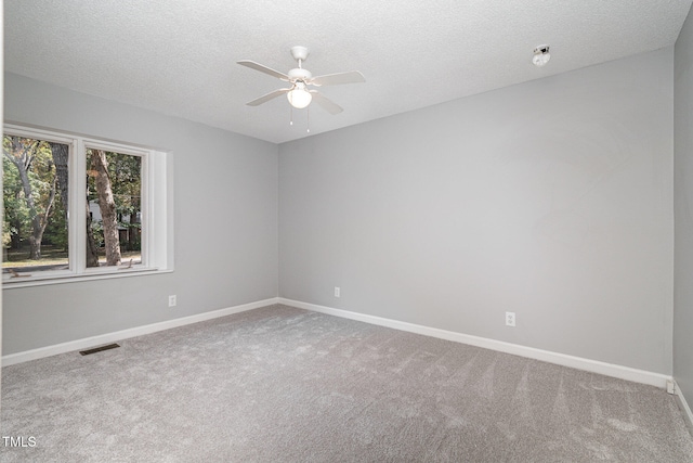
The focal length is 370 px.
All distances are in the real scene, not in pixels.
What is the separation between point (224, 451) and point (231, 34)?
2.62 meters

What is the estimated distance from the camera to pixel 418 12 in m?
2.36

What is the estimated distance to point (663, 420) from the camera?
2.32m

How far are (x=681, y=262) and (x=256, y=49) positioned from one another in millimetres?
3294

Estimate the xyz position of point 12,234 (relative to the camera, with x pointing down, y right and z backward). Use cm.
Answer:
(3, -299, -335)

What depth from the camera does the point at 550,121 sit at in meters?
3.18

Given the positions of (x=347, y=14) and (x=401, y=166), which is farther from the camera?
(x=401, y=166)

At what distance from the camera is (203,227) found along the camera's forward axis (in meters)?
4.54

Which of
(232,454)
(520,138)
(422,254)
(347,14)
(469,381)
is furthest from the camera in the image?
(422,254)

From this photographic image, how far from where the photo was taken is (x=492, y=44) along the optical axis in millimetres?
2709

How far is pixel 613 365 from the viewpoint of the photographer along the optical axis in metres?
2.90

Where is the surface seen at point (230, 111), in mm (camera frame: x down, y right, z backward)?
(-1295, -1254, -4035)

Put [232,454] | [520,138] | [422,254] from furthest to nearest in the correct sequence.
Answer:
[422,254]
[520,138]
[232,454]

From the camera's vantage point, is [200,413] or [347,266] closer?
[200,413]

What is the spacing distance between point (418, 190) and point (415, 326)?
146 centimetres

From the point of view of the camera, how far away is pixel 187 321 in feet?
14.3

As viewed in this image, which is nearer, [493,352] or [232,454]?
[232,454]

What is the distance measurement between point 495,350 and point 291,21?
3167mm

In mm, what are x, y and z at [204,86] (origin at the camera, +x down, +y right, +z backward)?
(-1314, -1290, -3393)

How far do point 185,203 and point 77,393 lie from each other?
225 cm

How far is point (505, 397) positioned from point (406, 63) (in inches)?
101

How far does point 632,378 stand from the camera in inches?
111

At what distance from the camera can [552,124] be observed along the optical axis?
317cm
